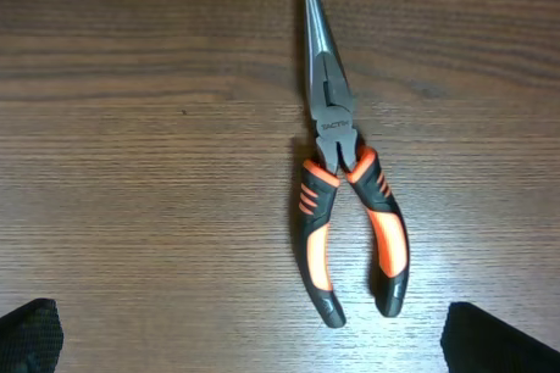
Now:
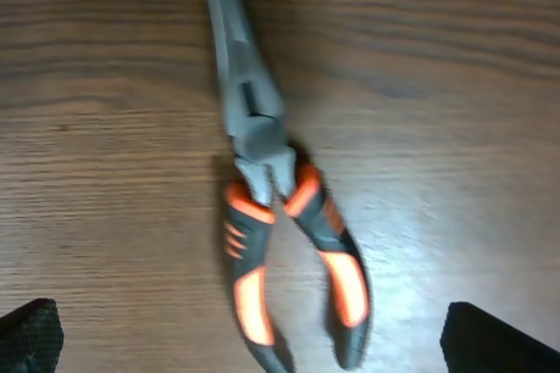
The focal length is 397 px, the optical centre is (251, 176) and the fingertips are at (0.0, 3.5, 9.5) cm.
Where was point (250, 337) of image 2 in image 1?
[315, 283]
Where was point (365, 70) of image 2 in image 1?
[408, 76]
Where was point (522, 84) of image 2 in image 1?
[523, 91]
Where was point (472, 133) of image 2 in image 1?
[486, 127]
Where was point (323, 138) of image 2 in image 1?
[375, 127]
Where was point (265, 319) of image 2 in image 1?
[326, 270]
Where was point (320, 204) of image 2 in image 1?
[374, 174]
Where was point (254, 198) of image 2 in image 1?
[326, 167]
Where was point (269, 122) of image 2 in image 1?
[341, 110]
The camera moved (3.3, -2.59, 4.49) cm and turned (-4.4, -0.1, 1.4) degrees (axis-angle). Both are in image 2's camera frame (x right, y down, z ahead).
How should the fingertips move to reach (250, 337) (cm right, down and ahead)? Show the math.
In image 1: (315, 283)
Lens distortion: small
Without the rotation = (315, 283) rotated by (4.4, 0.1, -1.4) degrees = (317, 249)
Disparity in y = 249 - 337 = -88 px
Pixels from centre = 249 - 176 = 73 px
Depth = (focal length * move down - pixels from centre * move ahead) / disparity = (397 * (-2.59) - 73 * 4.49) / (-88) = (-1028.23 - 327.77) / (-88) = -1356 / (-88) = 15.4 cm
Right of the camera = (x - centre x) * depth / focal length = (250 - 251) * 15.4 / 397 = 0.0 cm
Down from the camera = (y - centre y) * depth / focal length = (337 - 176) * 15.4 / 397 = 6.2 cm
Offset = (right, down, depth) - fingertips = (0.0, 6.2, 15.4) - (0.0, 3.5, 9.5) = (0.0, 2.7, 5.9) cm
Would closing now pinch that exact spot? no
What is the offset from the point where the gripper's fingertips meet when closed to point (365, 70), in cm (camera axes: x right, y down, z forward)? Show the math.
In image 1: (408, 76)
Lens distortion: small
Without the rotation = (408, 76) rotated by (4.4, 0.1, -1.4) degrees = (410, 39)
Disparity in x = 410 - 365 = 45 px
Pixels from centre = 410 - 251 = 159 px
Depth = (focal length * move right - pixels from centre * move ahead) / disparity = (397 * 3.3 - 159 * 4.49) / 45 = (1310.1 - 713.91) / 45 = 596.19 / 45 = 13.2 cm
Right of the camera = (x - centre x) * depth / focal length = (365 - 251) * 13.2 / 397 = 3.8 cm
Down from the camera = (y - centre y) * depth / focal length = (70 - 176) * 13.2 / 397 = -3.5 cm
Offset = (right, down, depth) - fingertips = (3.8, -3.5, 13.2) - (0.0, 3.5, 9.5) = (3.8, -7.0, 3.7) cm
Would closing now pinch that exact spot? no
